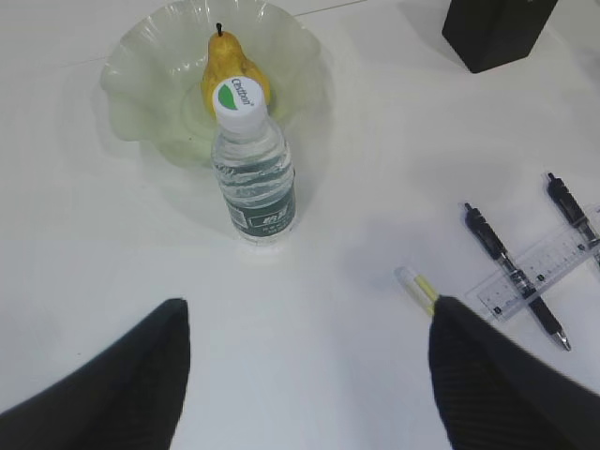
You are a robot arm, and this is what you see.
Input: Judged from the camera's view, is the sentence 'the pear is not on the gripper's left' false or true? Answer in JSON.
Output: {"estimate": "false"}
Input: Suppose the gripper grabbed at its current spot and missed the pear; from the camera's view, was the pear to the left or right of the miss? Answer in JSON.
Output: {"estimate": "left"}
